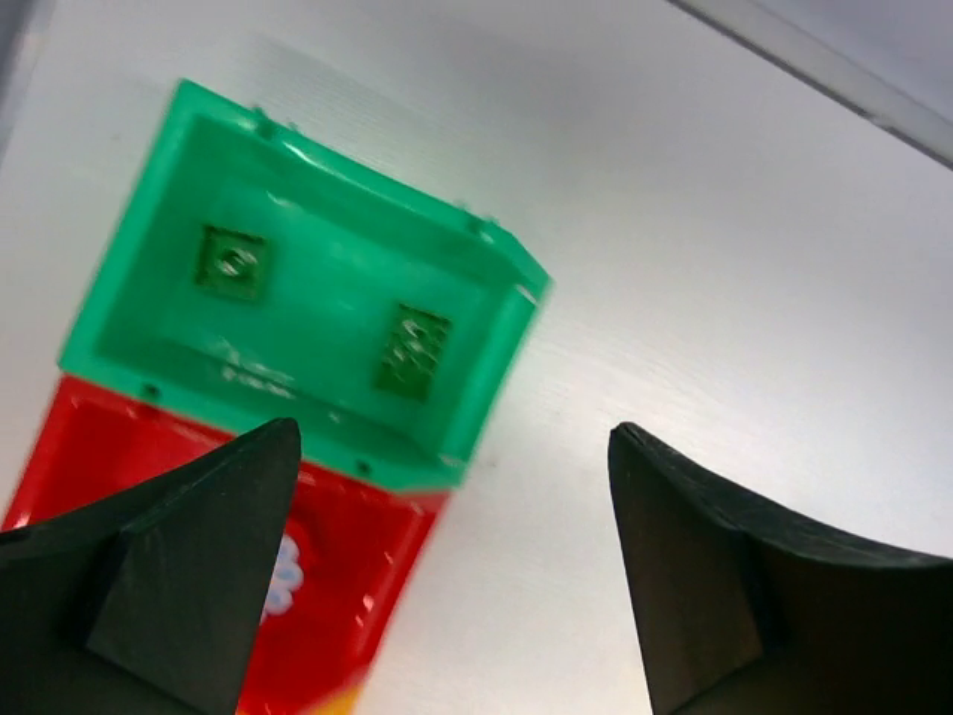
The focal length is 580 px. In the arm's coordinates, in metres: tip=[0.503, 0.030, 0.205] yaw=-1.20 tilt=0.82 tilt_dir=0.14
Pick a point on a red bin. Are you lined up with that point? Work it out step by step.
Red bin: at (350, 598)
Spot straight below the gripper: (386, 368)
Gap right in the image ≈ -0.023 m
Gap up in the image ≈ -0.114 m
Image right, in the arm's axes = (cos(yaw), sin(yaw)) = (cos(-1.20), sin(-1.20)) = (0.362, -0.932)
Image up, in the arm's axes = (-sin(yaw), cos(yaw)) = (0.932, 0.362)
Move = gap right × image right + gap up × image up = -0.023 × (0.362, -0.932) + (-0.114) × (0.932, 0.362) = (-0.115, -0.020) m
Target = tip + move = (0.503, 0.030) + (-0.115, -0.020) = (0.388, 0.010) m
Distance to move = √((-0.115)² + (-0.020)²) = 0.117 m
Lined up (within 0.02 m)? 0.117 ≥ 0.02, so no
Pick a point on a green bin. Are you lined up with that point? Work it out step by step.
Green bin: at (180, 166)
Spot straight below the gripper: (386, 368)
Gap right in the image ≈ -0.086 m
Gap up in the image ≈ 0.088 m
Image right, in the arm's axes = (cos(yaw), sin(yaw)) = (cos(-1.20), sin(-1.20)) = (0.362, -0.932)
Image up, in the arm's axes = (-sin(yaw), cos(yaw)) = (0.932, 0.362)
Move = gap right × image right + gap up × image up = -0.086 × (0.362, -0.932) + 0.088 × (0.932, 0.362) = (0.051, 0.112) m
Target = tip + move = (0.503, 0.030) + (0.051, 0.112) = (0.554, 0.142) m
Distance to move = √(0.051² + 0.112²) = 0.123 m
Lined up (within 0.02 m)? 0.123 ≥ 0.02, so no
